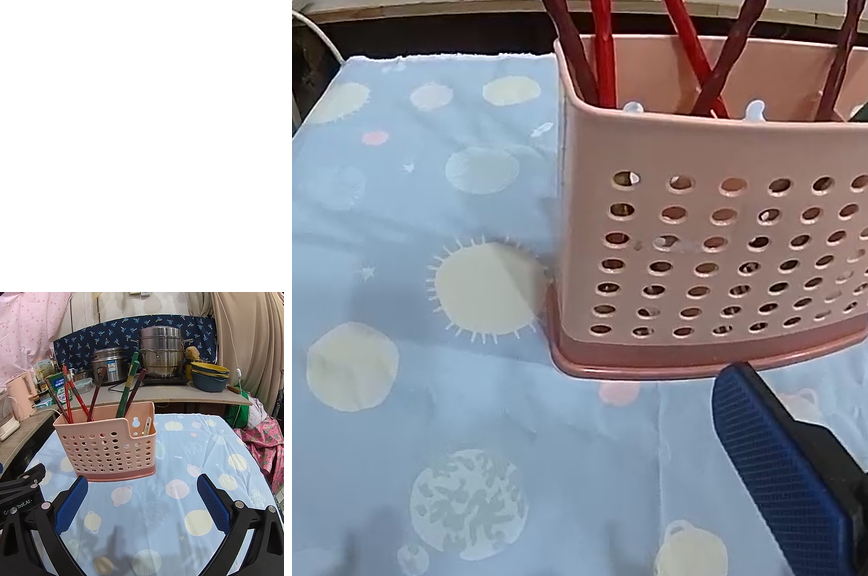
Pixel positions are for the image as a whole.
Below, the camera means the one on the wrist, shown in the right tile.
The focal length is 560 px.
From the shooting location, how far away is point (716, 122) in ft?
0.543

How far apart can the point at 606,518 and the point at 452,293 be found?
0.465 feet

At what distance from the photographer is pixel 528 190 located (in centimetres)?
34.9

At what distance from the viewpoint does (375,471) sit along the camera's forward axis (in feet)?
0.762

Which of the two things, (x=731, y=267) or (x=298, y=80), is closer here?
(x=731, y=267)

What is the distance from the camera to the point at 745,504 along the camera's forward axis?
23.5 cm

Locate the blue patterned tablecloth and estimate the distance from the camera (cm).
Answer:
(440, 271), 30.4 cm

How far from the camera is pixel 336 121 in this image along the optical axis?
388 millimetres

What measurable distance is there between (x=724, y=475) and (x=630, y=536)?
0.051m

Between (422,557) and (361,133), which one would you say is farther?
(361,133)

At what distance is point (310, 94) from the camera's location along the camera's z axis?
0.651 metres

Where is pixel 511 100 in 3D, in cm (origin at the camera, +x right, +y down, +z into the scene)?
(-5.1, -14.3, 41.3)

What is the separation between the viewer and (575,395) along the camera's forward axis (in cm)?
26.7

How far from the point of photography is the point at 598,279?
225mm

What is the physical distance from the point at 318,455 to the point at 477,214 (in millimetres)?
170

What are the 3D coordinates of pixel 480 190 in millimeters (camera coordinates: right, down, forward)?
(-63, -62, 348)

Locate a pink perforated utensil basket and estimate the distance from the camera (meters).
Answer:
(737,234), 0.207 meters

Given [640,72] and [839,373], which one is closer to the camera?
[640,72]

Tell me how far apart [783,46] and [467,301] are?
19.9 centimetres
